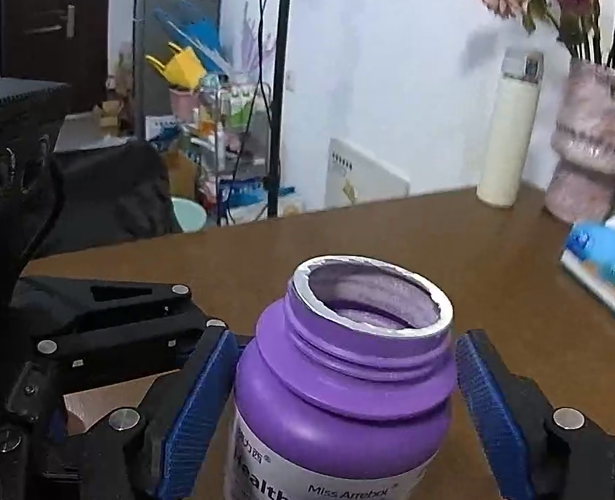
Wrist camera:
From where the picture was taken, pixel 592,152 is about 0.48 m away.
Pixel 79,40 sits 3.28 m from the camera.
Looking through the camera, pixel 207,62 is about 2.16 m away.
Depth-wise, pixel 295,151 exceeds pixel 305,39 by 0.24 m.
The scene depth at pixel 444,319 is 0.11 m.
